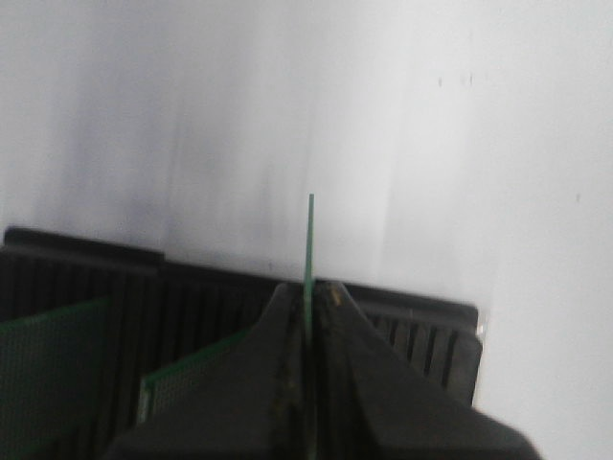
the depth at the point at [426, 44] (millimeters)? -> The point at [426, 44] sits about 269 millimeters away.
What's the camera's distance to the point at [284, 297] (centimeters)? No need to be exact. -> It's about 12 centimeters away.
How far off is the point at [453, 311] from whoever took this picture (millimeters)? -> That's 261 millimeters.
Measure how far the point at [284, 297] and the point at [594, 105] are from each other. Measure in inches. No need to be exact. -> About 9 inches, straight-line.
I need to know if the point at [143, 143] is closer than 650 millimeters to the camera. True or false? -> true
